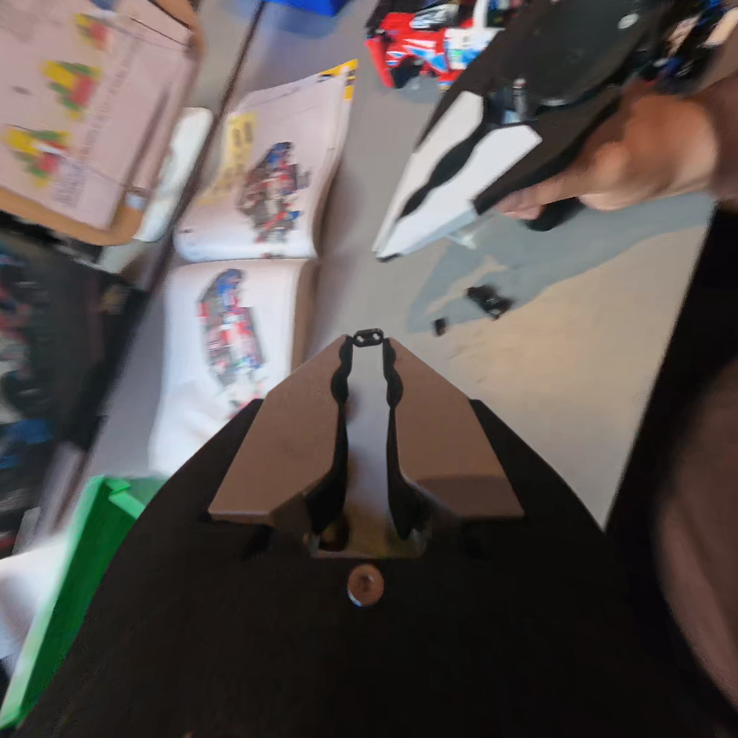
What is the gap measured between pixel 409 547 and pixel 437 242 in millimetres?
275

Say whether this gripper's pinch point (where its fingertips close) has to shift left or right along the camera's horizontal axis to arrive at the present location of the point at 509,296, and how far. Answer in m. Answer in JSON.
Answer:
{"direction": "right", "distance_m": 0.119}

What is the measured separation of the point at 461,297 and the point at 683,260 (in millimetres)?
153

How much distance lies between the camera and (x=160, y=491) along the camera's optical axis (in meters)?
0.068

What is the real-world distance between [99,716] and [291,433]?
0.174ft

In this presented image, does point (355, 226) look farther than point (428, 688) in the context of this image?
Yes

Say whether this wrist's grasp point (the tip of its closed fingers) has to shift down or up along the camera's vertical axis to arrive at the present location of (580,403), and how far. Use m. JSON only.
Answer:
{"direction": "down", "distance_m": 0.040}

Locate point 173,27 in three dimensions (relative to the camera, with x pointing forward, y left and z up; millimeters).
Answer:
(388, 245, 427)

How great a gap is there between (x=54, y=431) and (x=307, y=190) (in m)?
0.513

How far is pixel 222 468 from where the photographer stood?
73 millimetres

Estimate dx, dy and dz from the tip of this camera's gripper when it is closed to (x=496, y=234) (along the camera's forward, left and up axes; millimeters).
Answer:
(124, -114, 105)

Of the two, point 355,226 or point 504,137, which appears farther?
point 355,226

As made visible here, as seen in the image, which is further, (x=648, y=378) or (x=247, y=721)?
(x=648, y=378)

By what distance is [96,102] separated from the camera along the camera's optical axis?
14.16 inches

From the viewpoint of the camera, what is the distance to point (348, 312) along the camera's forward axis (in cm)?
32.3

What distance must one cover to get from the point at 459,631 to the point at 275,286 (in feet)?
1.052

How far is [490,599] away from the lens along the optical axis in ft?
0.158

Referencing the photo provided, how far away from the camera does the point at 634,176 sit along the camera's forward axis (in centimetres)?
18.0

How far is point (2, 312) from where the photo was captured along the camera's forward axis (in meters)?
0.375

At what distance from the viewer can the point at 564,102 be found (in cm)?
14.8

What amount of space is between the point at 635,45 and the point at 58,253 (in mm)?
575

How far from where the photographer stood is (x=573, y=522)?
0.063m

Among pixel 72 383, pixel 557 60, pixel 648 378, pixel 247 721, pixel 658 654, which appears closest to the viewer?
pixel 247 721

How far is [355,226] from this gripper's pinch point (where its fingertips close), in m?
0.234

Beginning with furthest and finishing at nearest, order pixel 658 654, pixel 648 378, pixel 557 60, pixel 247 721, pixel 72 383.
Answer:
pixel 72 383
pixel 658 654
pixel 648 378
pixel 557 60
pixel 247 721

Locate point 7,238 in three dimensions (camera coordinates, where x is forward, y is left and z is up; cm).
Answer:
(35.6, 41.5, 15.0)

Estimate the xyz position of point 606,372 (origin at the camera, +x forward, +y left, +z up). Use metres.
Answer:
(0.227, -0.175, -0.003)
